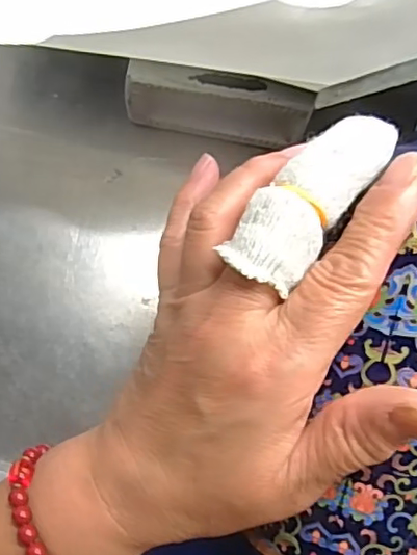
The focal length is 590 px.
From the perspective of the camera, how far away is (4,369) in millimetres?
324

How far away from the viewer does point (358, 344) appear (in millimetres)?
213

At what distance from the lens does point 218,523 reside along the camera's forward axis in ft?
0.656

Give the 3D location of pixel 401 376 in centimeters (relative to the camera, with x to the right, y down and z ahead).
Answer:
(6.3, 3.5, 20.7)

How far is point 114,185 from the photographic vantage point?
0.357m

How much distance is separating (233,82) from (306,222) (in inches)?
5.86

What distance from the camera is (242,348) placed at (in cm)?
19.2

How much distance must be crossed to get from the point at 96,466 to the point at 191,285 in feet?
0.254

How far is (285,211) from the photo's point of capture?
0.648 feet

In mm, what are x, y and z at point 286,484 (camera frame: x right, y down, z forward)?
(25, 68, 192)

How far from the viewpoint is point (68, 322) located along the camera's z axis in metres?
0.334

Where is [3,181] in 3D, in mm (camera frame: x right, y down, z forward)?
(-125, -57, 351)

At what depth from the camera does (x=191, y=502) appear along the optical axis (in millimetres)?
197

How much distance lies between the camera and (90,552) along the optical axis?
0.682 ft
